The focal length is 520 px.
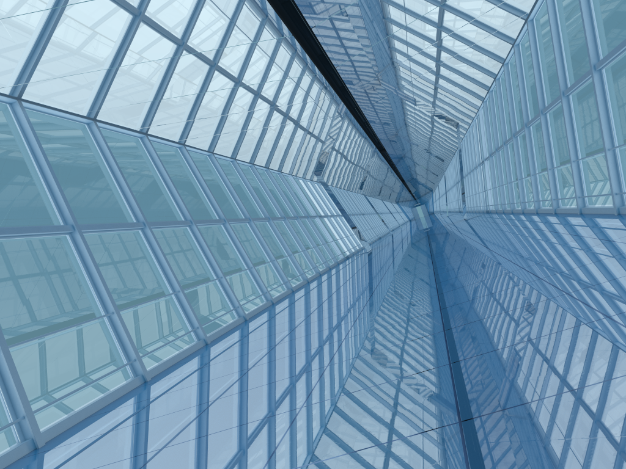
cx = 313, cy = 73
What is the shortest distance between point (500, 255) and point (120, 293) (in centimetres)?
3400

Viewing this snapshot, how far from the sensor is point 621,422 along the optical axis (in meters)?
1.91

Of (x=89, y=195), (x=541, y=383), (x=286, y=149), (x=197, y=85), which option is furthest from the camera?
(x=89, y=195)

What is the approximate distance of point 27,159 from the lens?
43.7m

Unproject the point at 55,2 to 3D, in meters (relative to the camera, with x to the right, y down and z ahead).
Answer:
(-2.58, -0.72, 5.20)

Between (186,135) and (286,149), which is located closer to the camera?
(186,135)

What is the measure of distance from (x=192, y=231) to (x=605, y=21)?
28686mm

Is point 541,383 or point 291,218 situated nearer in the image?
point 541,383

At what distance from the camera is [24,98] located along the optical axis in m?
8.23

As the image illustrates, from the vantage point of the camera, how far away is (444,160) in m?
43.0

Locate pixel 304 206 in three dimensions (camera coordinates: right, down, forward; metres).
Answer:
(-0.60, 9.75, 37.82)

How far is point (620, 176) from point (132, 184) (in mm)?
34916

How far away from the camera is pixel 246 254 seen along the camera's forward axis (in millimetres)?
12790

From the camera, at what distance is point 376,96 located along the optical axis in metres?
11.9

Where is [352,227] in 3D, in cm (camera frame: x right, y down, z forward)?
(190, 745, 2500)

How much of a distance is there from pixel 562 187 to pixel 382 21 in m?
18.3

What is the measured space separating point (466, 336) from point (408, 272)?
19.5ft

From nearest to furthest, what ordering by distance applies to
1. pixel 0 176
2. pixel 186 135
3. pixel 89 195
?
pixel 186 135
pixel 89 195
pixel 0 176

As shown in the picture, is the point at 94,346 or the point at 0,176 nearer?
the point at 94,346

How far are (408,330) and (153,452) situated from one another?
227cm

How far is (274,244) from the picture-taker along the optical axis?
29490 mm

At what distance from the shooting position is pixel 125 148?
130 feet

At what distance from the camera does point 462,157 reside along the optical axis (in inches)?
958
